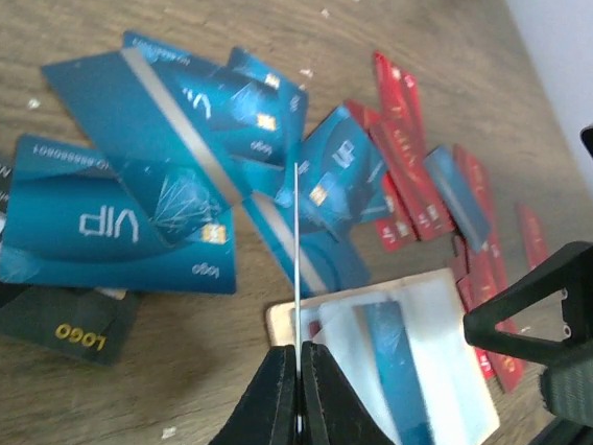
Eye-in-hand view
Who is nearer to the camera, point <501, 420> or point <500, 106>?
Answer: Point <501, 420>.
What's the range from the camera to point <487, 109> in cm? A rough figure will do.
Answer: Around 46 centimetres.
Is point <534, 393> less than 21 centimetres out from the lens?
Answer: No.
